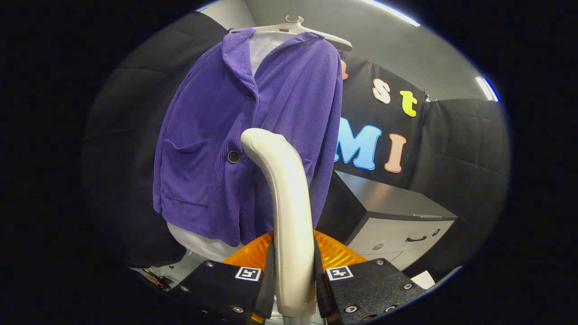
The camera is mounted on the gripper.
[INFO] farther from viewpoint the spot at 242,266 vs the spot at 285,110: spot at 285,110
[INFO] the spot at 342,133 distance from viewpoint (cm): 82.5
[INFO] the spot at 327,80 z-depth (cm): 23.4
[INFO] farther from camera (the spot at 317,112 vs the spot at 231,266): spot at 317,112
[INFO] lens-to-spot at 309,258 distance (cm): 8.8
